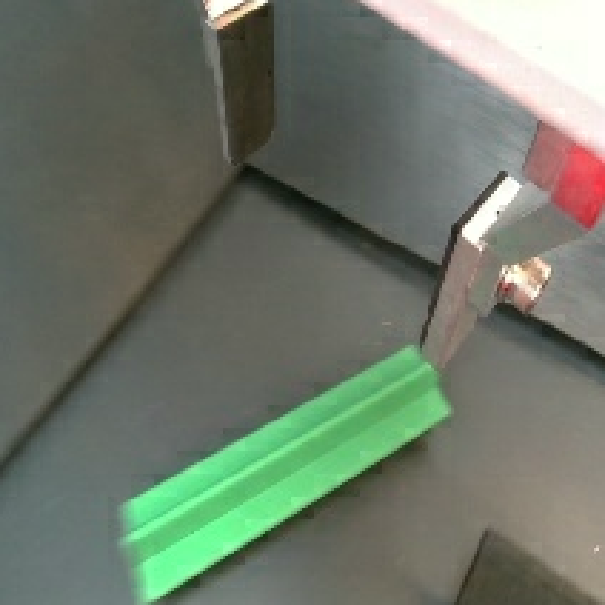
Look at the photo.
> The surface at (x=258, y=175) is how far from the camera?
13.1 inches
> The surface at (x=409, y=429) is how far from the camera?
8.3 inches
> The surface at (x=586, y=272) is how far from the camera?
9.9 inches
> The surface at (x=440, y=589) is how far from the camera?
7.8 inches
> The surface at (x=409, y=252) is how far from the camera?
11.7 inches
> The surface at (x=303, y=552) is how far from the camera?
8.1 inches
